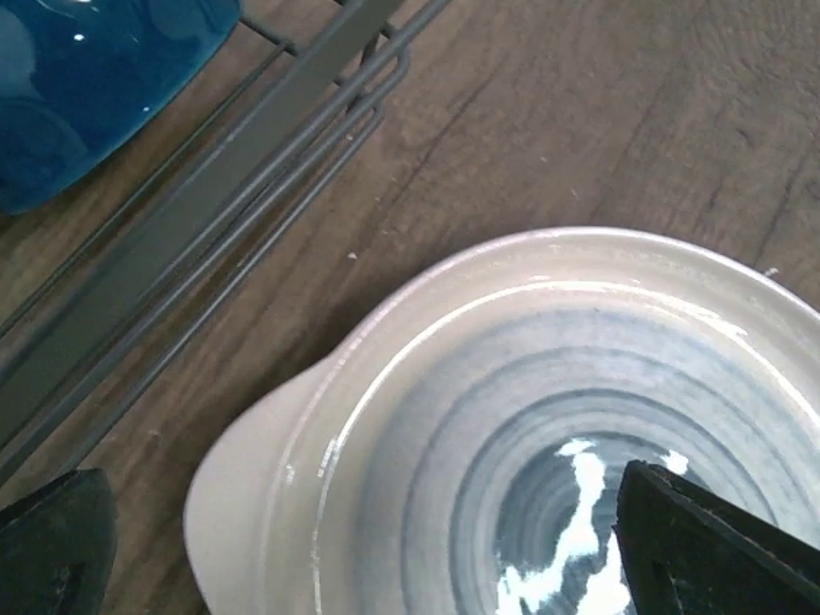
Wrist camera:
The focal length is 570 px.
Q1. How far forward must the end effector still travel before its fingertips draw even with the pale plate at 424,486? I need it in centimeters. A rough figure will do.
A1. 5

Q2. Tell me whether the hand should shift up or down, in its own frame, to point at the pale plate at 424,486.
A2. down

